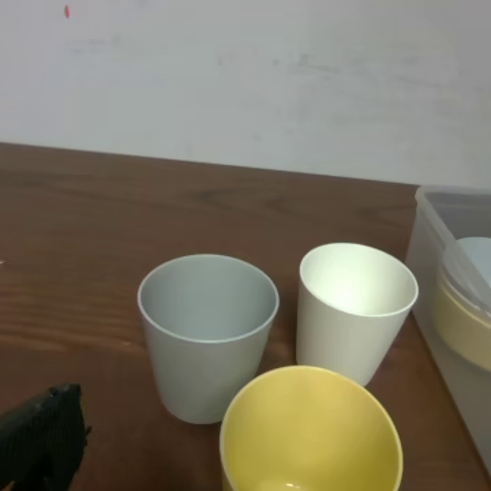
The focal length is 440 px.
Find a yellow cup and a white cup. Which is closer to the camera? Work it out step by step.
Yellow cup: at (308, 437), depth ≈ 22.6 cm
White cup: at (358, 288), depth ≈ 32.2 cm
Comparison: 22.6 < 32.2
Answer: yellow cup
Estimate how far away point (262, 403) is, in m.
0.21
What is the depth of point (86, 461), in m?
0.24
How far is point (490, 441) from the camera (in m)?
0.09
